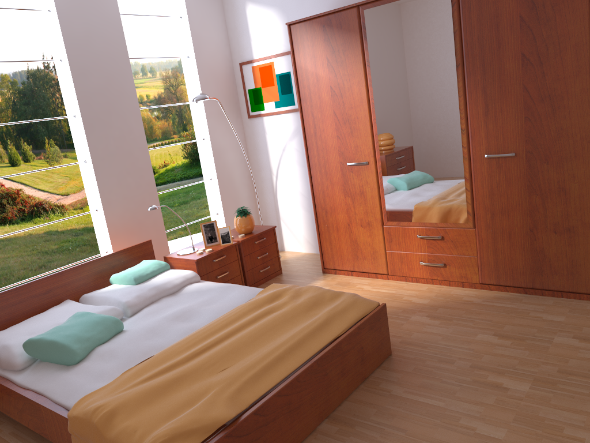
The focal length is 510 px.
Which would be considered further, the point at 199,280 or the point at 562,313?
the point at 199,280

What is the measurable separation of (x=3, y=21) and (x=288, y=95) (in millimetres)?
3079

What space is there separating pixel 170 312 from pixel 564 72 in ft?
8.54

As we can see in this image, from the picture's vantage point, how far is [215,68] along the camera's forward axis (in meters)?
4.70

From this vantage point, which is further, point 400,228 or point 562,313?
point 400,228

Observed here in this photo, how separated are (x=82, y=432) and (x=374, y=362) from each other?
4.60 feet

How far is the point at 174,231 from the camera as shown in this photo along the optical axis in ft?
21.3

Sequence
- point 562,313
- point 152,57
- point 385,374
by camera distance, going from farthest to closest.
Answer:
point 152,57 > point 562,313 > point 385,374

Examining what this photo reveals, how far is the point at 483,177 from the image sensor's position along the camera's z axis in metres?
3.25

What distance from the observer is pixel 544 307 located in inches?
120

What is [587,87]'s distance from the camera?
2774 mm

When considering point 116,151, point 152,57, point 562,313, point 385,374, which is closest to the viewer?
point 385,374

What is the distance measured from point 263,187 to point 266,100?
843 mm

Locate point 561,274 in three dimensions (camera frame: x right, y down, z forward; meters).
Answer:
(1.62, 0.32, 3.11)

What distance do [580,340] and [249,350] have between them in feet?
5.59

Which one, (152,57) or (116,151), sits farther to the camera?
(152,57)

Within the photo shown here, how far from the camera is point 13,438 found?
8.30 feet

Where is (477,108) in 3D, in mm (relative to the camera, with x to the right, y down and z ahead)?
(1129, -699, 3154)

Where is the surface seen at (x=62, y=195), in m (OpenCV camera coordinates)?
(-2.57, -0.29, 5.65)

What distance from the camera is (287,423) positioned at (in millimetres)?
2086

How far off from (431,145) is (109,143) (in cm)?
237

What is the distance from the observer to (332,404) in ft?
7.68

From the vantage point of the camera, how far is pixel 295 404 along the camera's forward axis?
6.97ft
